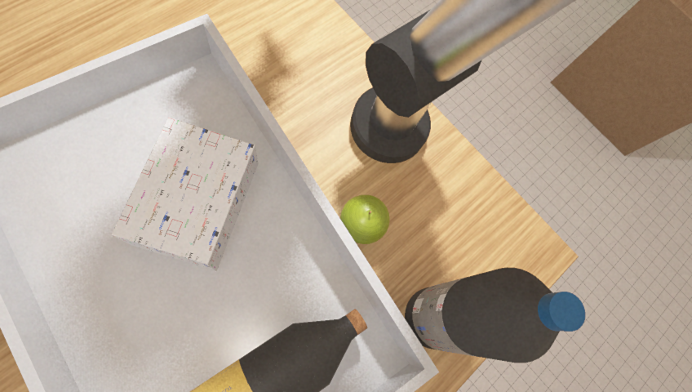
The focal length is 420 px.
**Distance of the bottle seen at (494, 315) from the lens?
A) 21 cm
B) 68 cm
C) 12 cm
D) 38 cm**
D)

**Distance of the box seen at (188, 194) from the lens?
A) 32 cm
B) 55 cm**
B)

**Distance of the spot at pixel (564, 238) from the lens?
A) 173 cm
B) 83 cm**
A)

